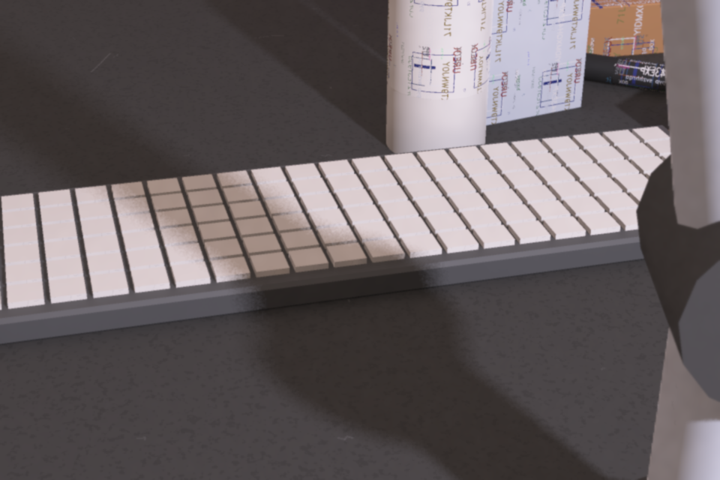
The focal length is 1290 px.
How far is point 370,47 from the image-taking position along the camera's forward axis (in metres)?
0.928

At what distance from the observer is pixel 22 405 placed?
54.2cm

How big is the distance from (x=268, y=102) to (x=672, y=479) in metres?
0.497

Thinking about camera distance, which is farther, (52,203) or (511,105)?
(511,105)

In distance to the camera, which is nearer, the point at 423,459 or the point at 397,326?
the point at 423,459

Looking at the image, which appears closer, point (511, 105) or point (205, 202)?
point (205, 202)

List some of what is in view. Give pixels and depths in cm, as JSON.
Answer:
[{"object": "battery", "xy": [625, 72], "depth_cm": 85.4}]

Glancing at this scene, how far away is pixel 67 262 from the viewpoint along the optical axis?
24.18 inches

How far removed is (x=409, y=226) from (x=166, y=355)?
14.6 centimetres

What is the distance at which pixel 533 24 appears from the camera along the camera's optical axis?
30.97 inches

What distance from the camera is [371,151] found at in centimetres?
77.1

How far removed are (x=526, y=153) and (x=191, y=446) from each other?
29.7 cm

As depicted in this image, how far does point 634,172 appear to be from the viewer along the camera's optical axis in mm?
708

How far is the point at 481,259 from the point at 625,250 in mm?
77

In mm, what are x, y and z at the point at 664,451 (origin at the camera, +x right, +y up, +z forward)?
(93, -65, 394)

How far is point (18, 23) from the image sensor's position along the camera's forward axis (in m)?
0.969

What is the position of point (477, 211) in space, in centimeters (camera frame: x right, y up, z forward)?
(6.0, 1.4, 66.4)

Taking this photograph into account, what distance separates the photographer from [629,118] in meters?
0.817
